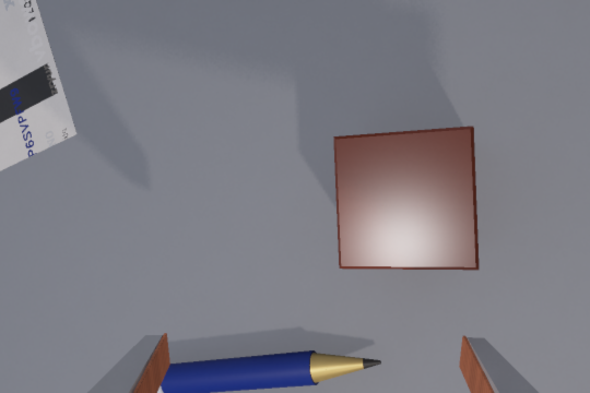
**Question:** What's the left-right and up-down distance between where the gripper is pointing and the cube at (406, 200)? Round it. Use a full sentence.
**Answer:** To face the cube at (406, 200) head-on, the hand should translate 3 centimetres to the right and 5 centimetres up.

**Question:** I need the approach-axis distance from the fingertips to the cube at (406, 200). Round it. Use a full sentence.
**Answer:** Along where the gripper points, the separation between its tips and the cube at (406, 200) is 1 centimetre.

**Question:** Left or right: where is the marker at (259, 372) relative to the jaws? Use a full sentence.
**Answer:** To reach the marker at (259, 372), the hand has to go left.

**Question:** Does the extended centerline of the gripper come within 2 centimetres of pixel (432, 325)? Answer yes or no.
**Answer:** no

